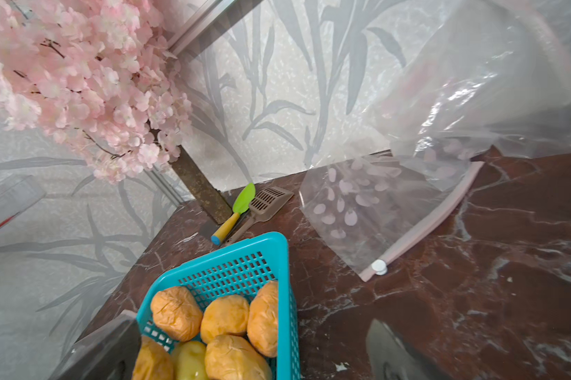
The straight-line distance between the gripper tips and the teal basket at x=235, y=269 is 28 centimeters.
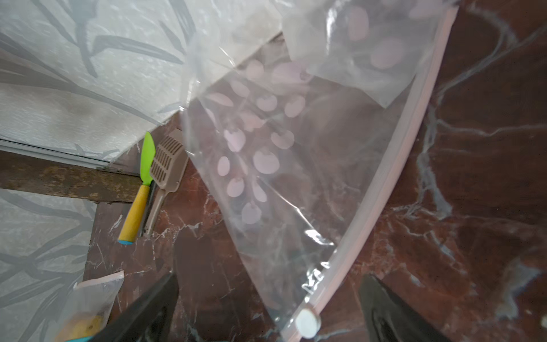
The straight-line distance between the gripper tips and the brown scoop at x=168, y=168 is 28 centimeters.
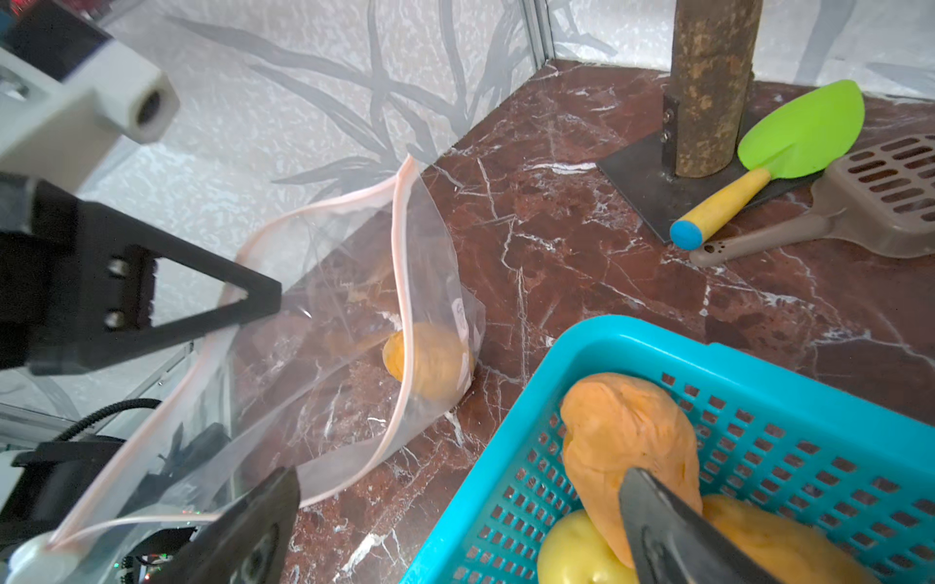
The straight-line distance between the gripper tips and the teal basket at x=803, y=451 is 15 centimeters.
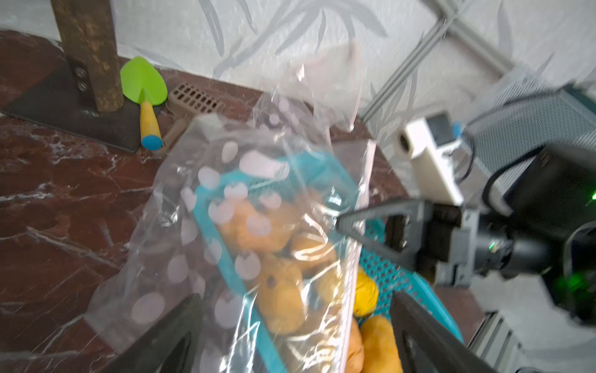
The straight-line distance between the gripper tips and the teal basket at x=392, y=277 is 31 centimeters.
